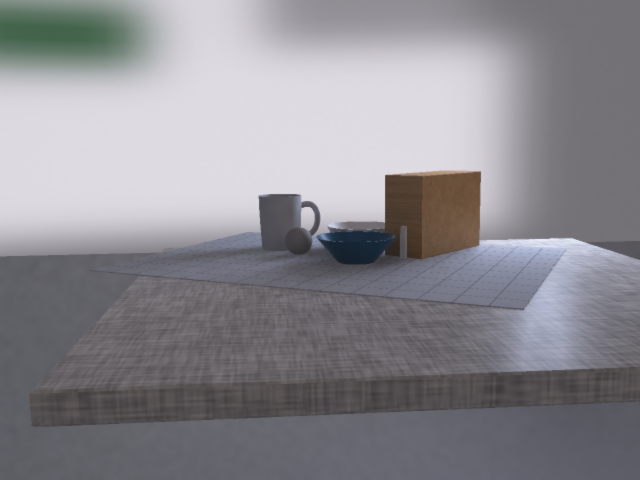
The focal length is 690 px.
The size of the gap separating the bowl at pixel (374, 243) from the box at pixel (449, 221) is 0.6 inches.
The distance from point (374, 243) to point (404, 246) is 3.0 inches.
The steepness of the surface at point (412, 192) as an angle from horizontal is 90 degrees.
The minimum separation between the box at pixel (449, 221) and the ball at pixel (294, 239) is 4.5 inches.
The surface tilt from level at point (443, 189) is 90 degrees.
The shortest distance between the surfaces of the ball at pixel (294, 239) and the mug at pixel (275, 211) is 0.8 inches.
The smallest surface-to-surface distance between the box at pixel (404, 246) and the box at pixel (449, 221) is 0.3 inches.
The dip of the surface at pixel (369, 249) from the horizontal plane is 50 degrees.
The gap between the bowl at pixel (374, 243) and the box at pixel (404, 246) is 0.3 inches.
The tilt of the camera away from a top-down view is 82 degrees.
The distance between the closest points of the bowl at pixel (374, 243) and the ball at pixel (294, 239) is 1.3 inches.
